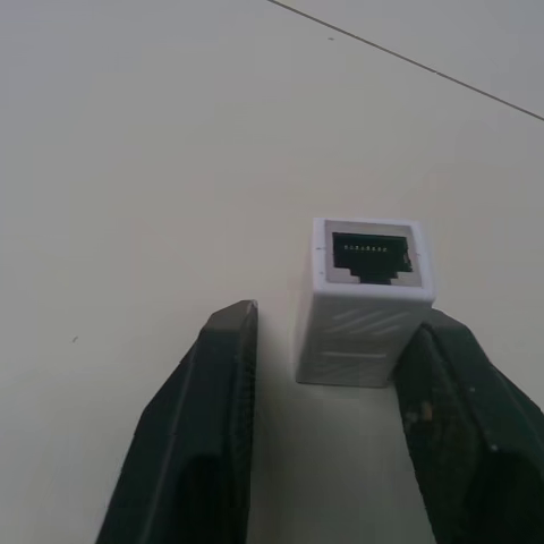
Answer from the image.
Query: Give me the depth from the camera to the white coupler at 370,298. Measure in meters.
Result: 0.072 meters.
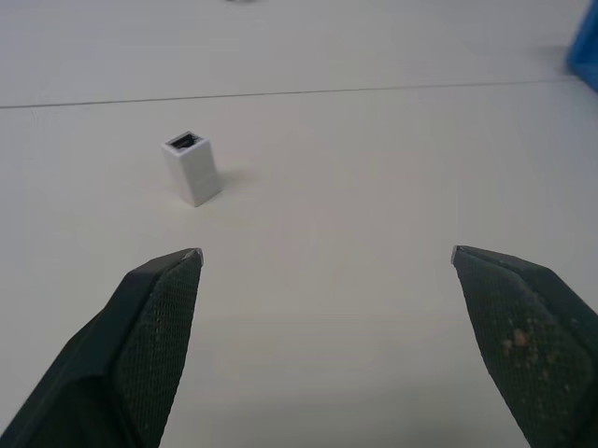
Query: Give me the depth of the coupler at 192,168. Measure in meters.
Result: 0.188 meters.
